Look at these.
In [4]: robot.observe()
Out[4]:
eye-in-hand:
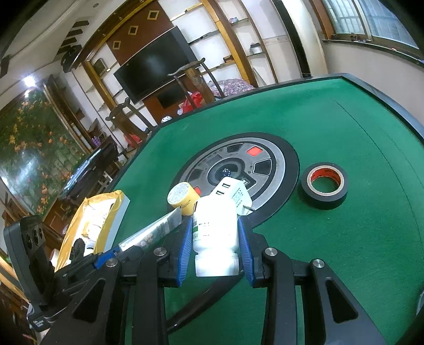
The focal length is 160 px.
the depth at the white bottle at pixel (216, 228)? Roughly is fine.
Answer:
0.10 m
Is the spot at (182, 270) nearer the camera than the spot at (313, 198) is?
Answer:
yes
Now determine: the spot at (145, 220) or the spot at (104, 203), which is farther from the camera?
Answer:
the spot at (104, 203)
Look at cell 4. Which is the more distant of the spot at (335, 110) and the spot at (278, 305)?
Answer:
the spot at (335, 110)
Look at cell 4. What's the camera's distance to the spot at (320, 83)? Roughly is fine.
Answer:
0.40 m
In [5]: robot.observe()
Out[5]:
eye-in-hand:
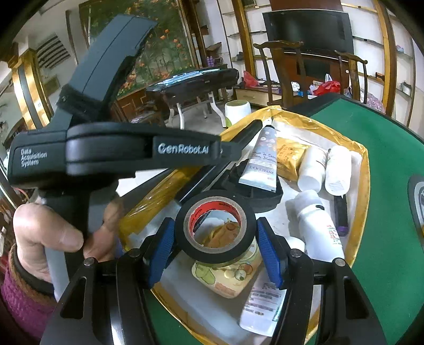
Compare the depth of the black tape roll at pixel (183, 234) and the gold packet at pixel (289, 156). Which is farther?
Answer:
the gold packet
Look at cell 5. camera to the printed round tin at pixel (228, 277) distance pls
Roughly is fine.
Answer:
0.10 m
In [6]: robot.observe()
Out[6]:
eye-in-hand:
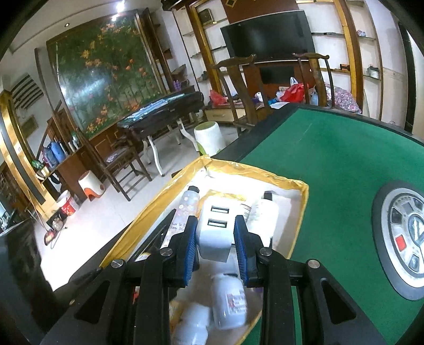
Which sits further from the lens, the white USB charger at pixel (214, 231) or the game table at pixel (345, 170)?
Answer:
the game table
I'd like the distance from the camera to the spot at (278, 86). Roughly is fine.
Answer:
1.88 m
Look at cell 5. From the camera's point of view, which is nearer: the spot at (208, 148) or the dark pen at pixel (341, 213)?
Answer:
the spot at (208, 148)
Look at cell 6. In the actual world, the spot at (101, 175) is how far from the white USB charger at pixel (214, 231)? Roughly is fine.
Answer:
2.66 m
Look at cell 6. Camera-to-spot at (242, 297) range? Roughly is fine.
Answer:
0.11 m
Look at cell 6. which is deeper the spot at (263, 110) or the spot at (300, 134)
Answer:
the spot at (263, 110)
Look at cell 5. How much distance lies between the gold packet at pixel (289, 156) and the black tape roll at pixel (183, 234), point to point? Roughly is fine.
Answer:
0.14 m
